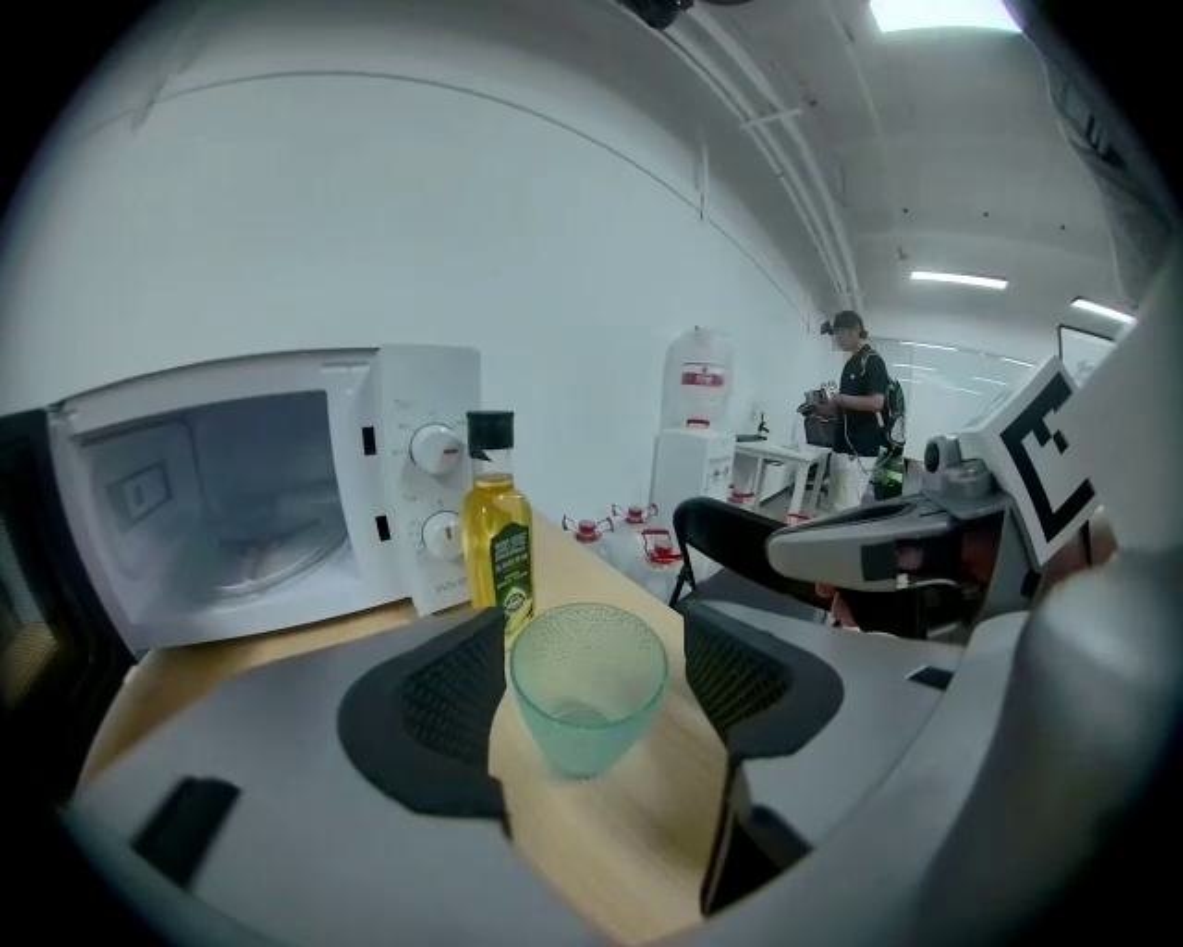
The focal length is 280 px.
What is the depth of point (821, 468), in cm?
190.5
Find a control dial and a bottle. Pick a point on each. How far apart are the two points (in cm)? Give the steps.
Control dial: at (437, 448), depth ≈ 19.3 cm
Bottle: at (494, 518), depth ≈ 18.9 cm
Gap in the image plane ≈ 6.9 cm
Depth gap = 19.3 - 18.9 = 0.4 cm
Distance = √(gap in the image plane² + depth gap²) = √(6.9² + 0.4²) = 6.9 cm
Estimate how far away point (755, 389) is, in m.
2.03
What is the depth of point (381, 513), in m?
0.21
